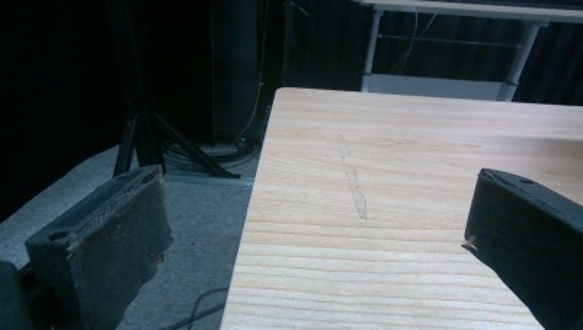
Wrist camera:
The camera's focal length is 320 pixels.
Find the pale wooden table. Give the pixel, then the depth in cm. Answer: <429, 162>, 34cm
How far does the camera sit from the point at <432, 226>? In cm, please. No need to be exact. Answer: Approximately 25cm.
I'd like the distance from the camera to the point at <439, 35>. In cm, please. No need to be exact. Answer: Approximately 136cm.
